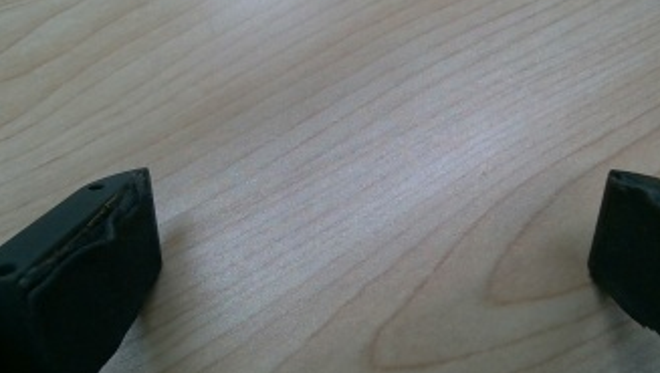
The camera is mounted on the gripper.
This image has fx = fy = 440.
The actual distance between the surface at (241, 85) and the surface at (356, 347) is close to 2.8 inches.
Given the surface at (535, 87) and the surface at (356, 347), the farther one from the lens is the surface at (535, 87).
Along the camera's viewing axis, the surface at (132, 148) is 4.3 inches out.
Taking depth into account, the surface at (658, 275) and the surface at (15, 59) are 6.1 inches apart.
Of the pair the surface at (15, 59) and the surface at (658, 275), the one farther out is the surface at (15, 59).
